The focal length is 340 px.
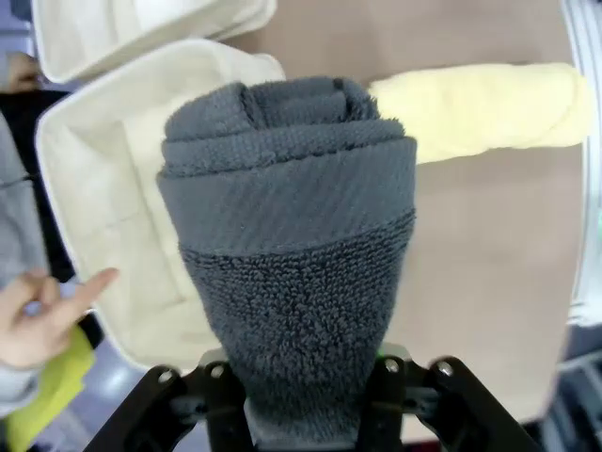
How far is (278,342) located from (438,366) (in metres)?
0.05

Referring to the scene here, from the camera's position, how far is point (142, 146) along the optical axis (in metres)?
0.37

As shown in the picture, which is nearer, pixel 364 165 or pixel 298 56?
pixel 364 165

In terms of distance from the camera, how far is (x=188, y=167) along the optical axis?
7.3 centimetres

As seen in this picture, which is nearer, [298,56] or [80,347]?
[298,56]

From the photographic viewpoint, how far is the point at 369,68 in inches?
11.81

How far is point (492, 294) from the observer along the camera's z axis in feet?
1.17

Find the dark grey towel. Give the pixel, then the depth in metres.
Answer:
(293, 255), 0.075 metres

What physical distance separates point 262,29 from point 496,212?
30.9 centimetres

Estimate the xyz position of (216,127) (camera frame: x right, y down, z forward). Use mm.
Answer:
(-19, -23, 72)

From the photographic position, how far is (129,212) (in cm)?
35.9

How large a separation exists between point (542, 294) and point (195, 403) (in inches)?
16.31

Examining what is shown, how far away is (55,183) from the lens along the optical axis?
0.882ft

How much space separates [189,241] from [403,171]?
54 mm

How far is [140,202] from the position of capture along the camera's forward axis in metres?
0.38

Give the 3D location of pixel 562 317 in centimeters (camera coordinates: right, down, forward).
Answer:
(34.7, 11.4, 34.6)

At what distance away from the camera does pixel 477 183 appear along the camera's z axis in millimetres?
318

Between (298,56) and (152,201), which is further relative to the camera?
(152,201)
